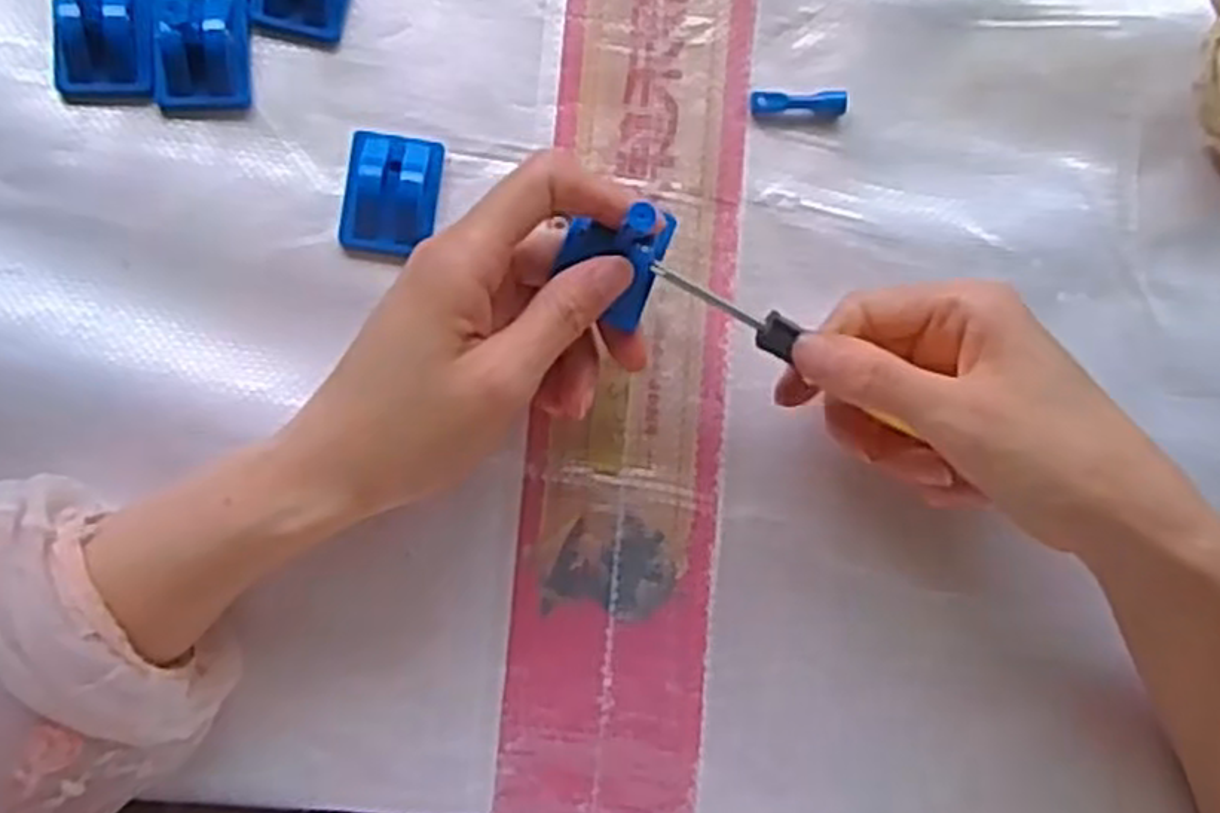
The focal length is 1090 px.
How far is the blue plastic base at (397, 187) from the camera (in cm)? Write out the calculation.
Edge pixels: (399, 135), (381, 256)
Physical size ~ 4.5 cm
Size in the image = sqrt((399 - 381)**2 + (256 - 135)**2) = 122 px
Distance = focal length * physical size / size in the image = 1090 * 4.5 / 122 = 40.2 cm
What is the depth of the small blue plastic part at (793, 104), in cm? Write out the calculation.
Edge pixels: (749, 103), (847, 103)
Physical size ~ 3.8 cm
Size in the image = 847 - 749 = 98 px
Distance = focal length * physical size / size in the image = 1090 * 3.8 / 98 = 42.3 cm
